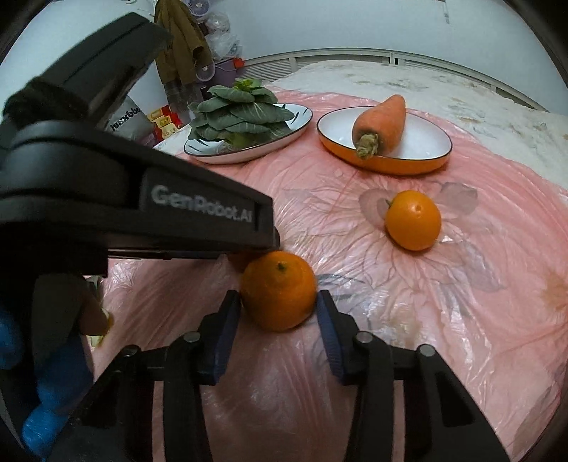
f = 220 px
The orange at [279, 286] appears at a camera distance of one hundred three millimetres.
The real-world width of the orange at [279, 286] is close to forty-one millimetres.
